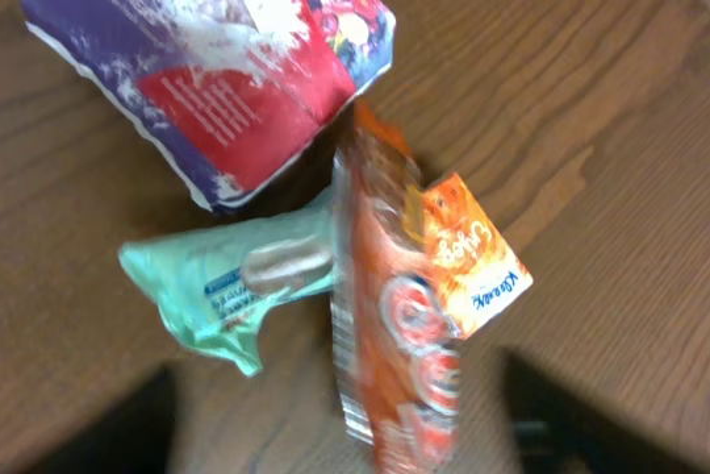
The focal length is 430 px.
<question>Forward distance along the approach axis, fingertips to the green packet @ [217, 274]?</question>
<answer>Approx. 3.6 in</answer>
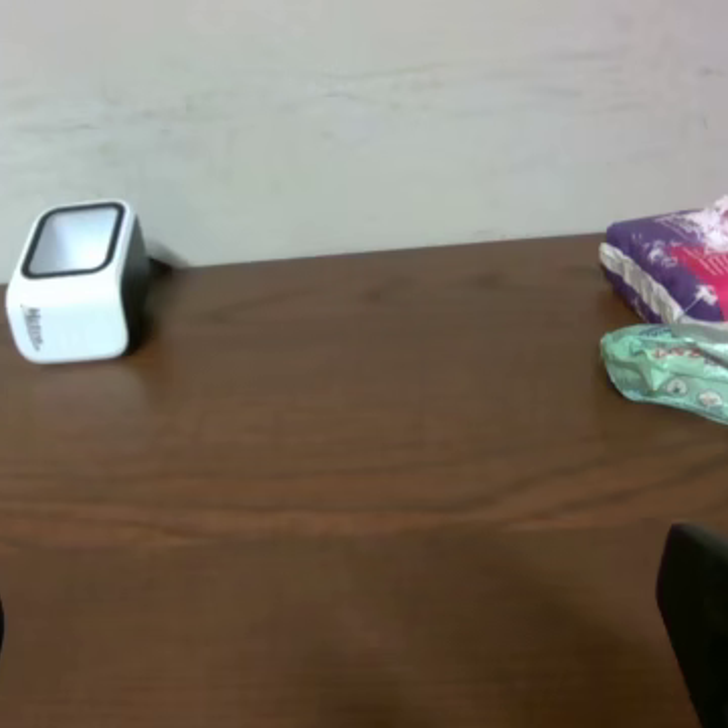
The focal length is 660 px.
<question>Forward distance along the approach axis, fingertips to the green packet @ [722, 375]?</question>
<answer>Approx. 9.7 in</answer>
